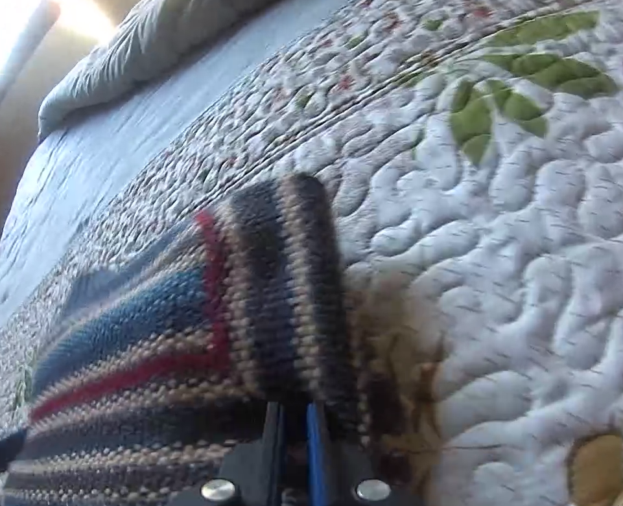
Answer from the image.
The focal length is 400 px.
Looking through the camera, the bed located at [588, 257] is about 0.106 metres away.
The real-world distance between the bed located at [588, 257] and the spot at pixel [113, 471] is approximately 0.171 metres.
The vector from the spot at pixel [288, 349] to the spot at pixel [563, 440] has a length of 0.084 metres.
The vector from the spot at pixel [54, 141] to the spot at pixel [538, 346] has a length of 1.412 metres.
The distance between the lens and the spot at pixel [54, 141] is 1.096 metres.
